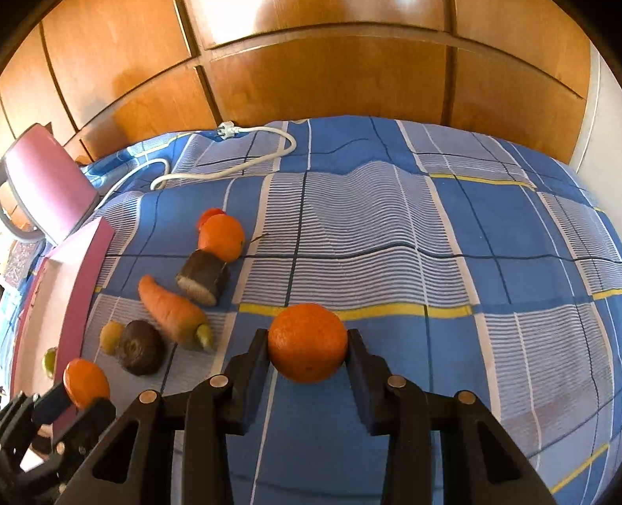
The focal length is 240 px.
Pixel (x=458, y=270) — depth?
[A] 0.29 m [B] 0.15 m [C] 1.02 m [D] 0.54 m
[B]

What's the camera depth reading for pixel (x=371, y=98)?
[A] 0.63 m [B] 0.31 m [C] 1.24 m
[B]

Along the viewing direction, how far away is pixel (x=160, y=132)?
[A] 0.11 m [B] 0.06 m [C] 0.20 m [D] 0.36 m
[D]

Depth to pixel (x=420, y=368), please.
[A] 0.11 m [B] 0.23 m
[A]

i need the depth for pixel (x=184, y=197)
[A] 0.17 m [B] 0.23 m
[B]

